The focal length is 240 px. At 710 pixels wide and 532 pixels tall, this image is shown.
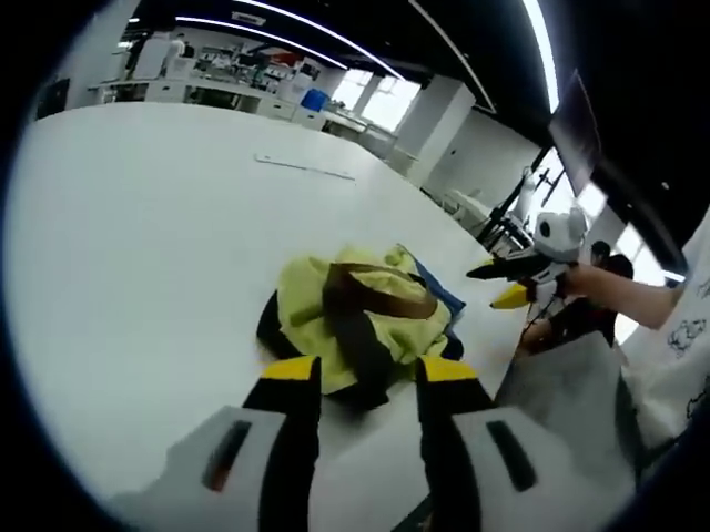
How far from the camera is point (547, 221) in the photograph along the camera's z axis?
26.0cm

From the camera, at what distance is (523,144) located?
3.706 meters

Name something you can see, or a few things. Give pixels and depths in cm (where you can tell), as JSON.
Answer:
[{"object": "white table", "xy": [155, 233]}, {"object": "crumpled garment", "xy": [354, 316], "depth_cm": 17.1}, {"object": "thin pale strip", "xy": [302, 166], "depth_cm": 50.9}]

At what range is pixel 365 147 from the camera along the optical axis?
8.754ft

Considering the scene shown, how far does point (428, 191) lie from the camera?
17.084 feet

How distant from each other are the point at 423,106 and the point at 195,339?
16.399 feet

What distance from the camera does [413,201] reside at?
76.6cm

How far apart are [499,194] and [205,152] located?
508.5cm

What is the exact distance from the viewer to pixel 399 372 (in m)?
0.207

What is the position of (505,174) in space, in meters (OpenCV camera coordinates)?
(2.949, -1.795, 4.080)

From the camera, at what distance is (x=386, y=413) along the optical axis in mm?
166

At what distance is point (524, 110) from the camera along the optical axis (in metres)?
2.947

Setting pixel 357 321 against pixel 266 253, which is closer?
pixel 357 321

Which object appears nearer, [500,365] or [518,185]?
[500,365]

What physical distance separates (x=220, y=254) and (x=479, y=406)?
0.244 metres

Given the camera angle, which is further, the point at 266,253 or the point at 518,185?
the point at 518,185

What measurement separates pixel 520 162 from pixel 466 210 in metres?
2.982

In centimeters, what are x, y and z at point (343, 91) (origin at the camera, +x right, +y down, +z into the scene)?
(-68.8, -514.6, 580.2)
